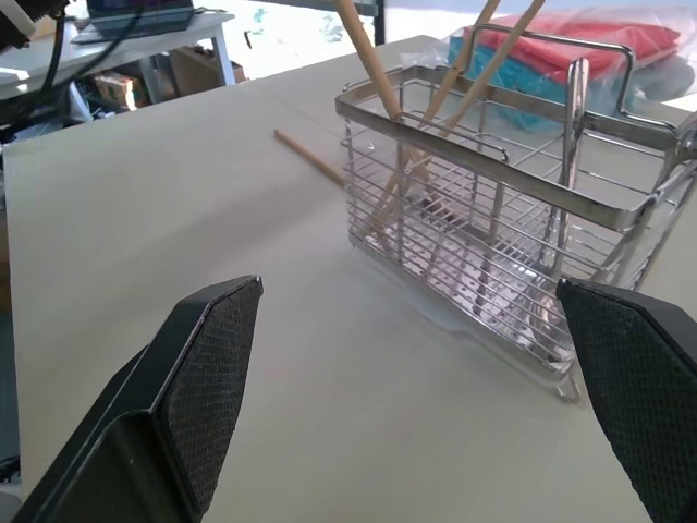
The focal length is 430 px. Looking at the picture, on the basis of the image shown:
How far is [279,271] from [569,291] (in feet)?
0.963

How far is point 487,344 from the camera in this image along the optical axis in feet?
0.978

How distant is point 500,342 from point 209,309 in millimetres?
262

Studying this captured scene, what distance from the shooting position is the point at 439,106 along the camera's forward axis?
0.938 ft

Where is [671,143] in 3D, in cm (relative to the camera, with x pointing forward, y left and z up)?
(21.3, -16.4, 5.9)

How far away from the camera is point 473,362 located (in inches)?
11.31

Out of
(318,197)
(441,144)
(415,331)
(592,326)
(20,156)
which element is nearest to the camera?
(592,326)

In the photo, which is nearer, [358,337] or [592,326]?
[592,326]

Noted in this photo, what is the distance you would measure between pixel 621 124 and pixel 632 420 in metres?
0.215

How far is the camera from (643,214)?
0.193m

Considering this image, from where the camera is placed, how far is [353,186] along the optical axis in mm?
349

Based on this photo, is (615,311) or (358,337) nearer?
(615,311)

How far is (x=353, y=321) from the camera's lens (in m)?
0.322

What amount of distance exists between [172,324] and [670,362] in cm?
7.9

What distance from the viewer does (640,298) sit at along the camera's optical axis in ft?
0.255

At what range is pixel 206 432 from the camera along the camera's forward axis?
69 mm

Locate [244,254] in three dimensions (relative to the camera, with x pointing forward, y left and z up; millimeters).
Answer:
(393, 91, 6)

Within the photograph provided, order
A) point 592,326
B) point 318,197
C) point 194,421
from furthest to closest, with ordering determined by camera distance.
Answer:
point 318,197
point 592,326
point 194,421

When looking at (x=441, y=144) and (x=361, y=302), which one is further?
(x=361, y=302)

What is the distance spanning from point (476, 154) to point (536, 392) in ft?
0.508

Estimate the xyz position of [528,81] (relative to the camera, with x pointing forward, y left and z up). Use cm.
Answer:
(51.6, -22.4, 21.8)

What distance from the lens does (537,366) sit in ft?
0.917

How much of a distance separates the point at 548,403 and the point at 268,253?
0.251 meters
